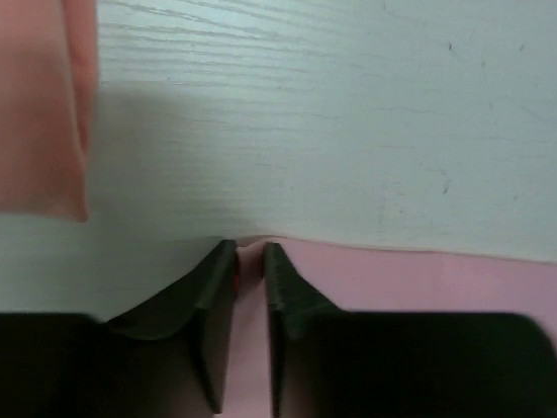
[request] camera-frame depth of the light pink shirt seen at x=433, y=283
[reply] Around 19 cm.
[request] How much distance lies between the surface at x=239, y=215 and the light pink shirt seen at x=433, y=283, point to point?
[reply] Around 10 cm.
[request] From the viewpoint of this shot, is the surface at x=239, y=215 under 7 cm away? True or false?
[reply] False.
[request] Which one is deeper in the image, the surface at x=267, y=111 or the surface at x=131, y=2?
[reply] The surface at x=267, y=111.
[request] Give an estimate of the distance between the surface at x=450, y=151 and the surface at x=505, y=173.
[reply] Around 4 cm.
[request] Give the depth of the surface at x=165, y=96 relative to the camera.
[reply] Around 13 cm.
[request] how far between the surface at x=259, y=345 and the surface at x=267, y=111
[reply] Around 9 cm.
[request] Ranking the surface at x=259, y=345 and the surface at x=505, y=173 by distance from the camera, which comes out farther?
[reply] The surface at x=505, y=173.
